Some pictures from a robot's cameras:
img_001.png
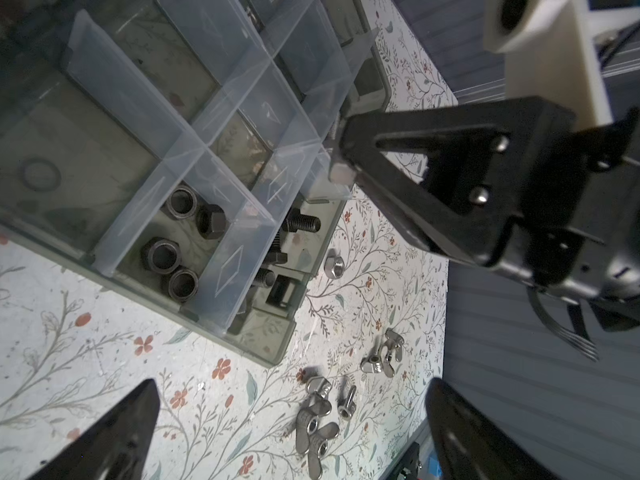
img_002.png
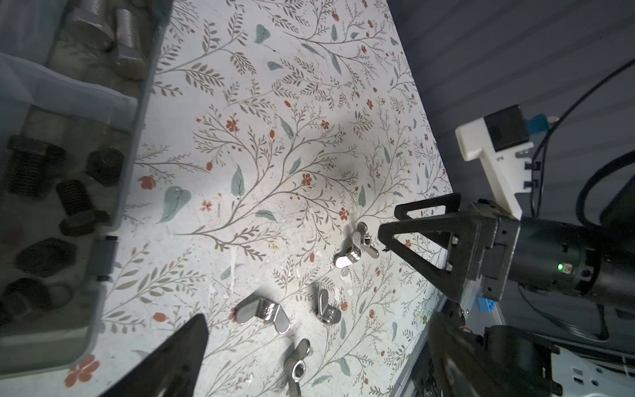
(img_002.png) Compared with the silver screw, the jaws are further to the right in the image.
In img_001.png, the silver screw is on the right.
